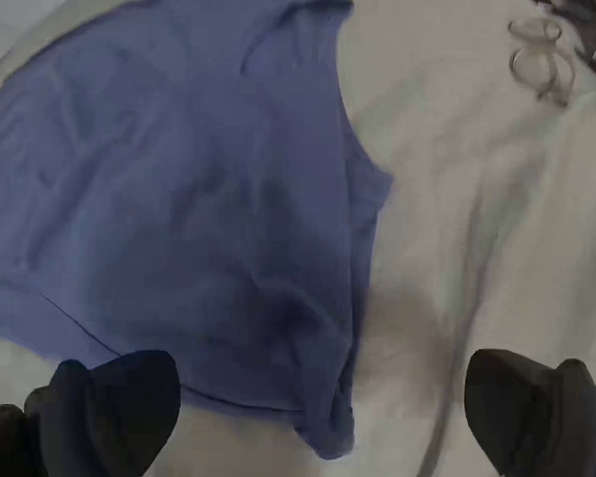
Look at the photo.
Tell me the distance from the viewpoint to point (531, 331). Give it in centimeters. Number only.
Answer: 10.4
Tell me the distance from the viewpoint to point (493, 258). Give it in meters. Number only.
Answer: 0.119
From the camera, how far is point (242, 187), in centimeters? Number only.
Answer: 19.4
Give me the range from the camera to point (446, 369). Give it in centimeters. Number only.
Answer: 10.7
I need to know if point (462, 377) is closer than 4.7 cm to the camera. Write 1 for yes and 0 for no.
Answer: 0
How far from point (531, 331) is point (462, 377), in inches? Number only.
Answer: 1.7
